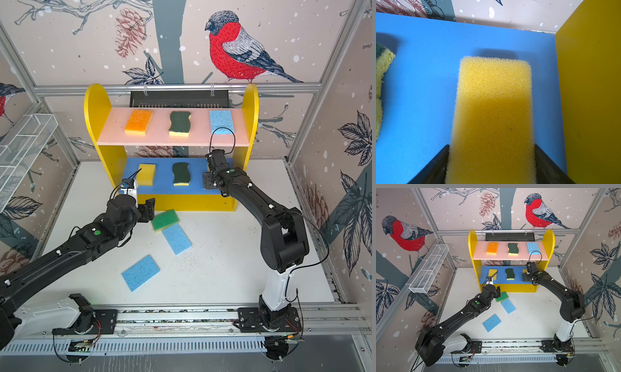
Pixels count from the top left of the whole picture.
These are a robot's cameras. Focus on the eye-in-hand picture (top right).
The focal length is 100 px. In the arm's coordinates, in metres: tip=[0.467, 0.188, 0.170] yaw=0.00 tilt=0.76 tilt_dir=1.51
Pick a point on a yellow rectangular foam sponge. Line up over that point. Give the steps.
Yellow rectangular foam sponge: pixel (493, 103)
Spot straight below the gripper: (490, 149)
Error right in the image: about 0.002 m
Error up in the image: about 0.037 m
Image right, in the arm's axes = (cos(yaw), sin(yaw)) = (cos(0.00), sin(0.00)) = (1.000, 0.000)
Image up, in the arm's axes = (-sin(yaw), cos(yaw)) = (0.000, 1.000)
Move = error right * image right + error up * image up = 0.002 * (1.000, 0.000) + 0.037 * (0.000, 1.000) = (0.002, 0.037) m
Target = tip + move = (0.467, 0.188) + (0.002, 0.037) = (0.469, 0.225) m
Distance to move = sqrt(0.002^2 + 0.037^2) = 0.037 m
Lined up before the move (within 0.02 m)? 0.037 >= 0.02, so no
